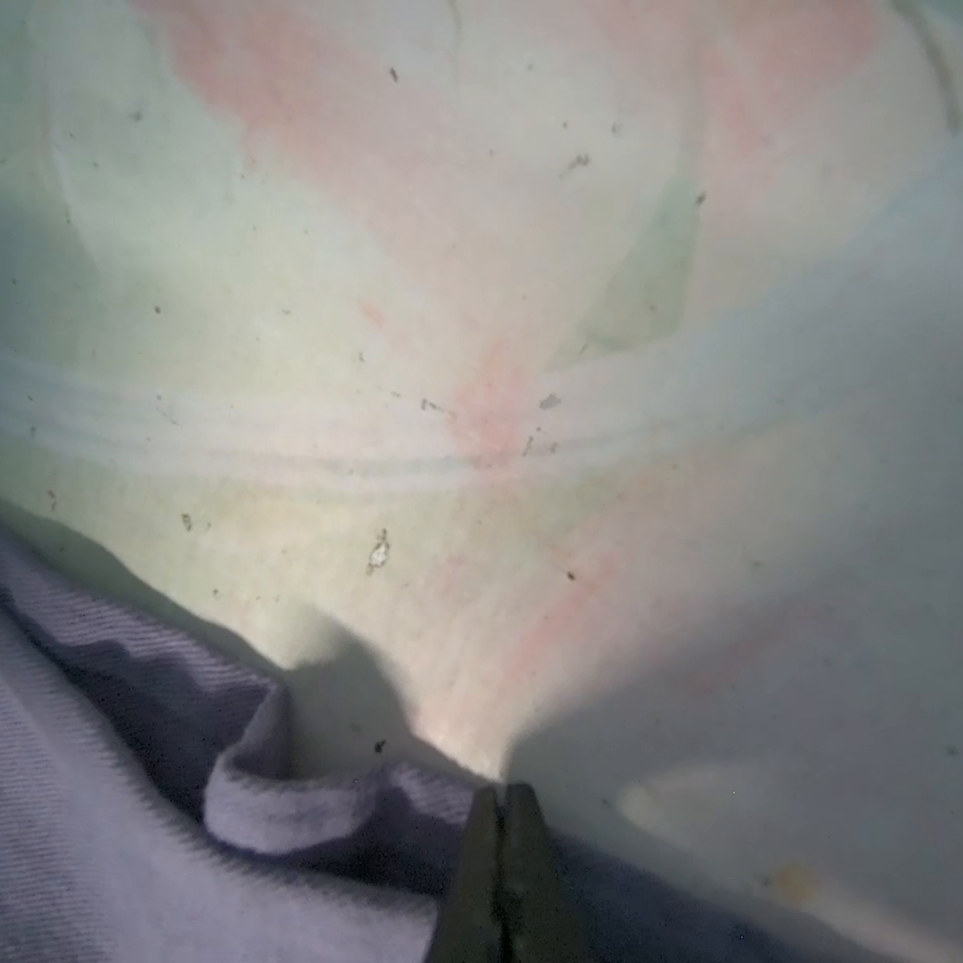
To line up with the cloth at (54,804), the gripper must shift left.
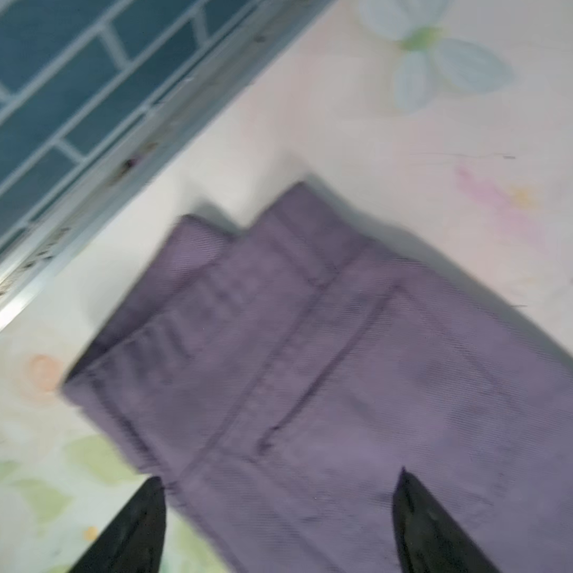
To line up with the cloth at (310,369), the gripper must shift right.
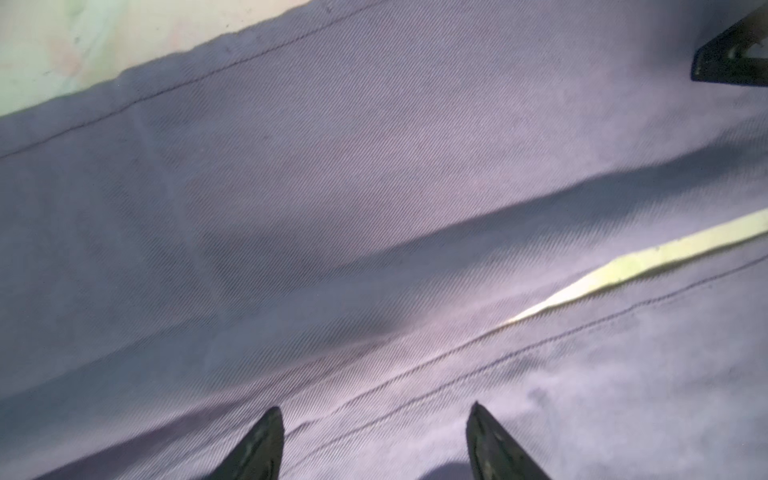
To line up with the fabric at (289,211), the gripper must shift left.
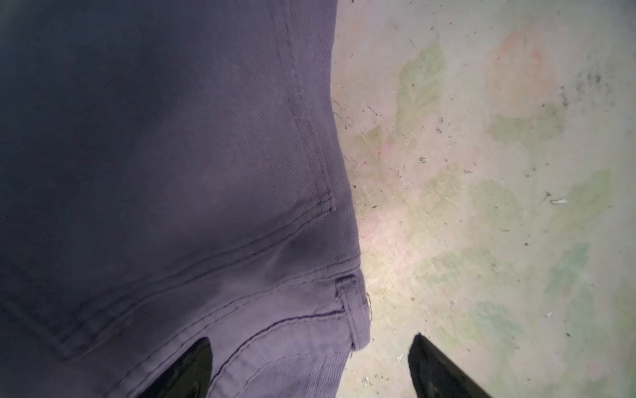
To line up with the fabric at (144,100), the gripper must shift left.
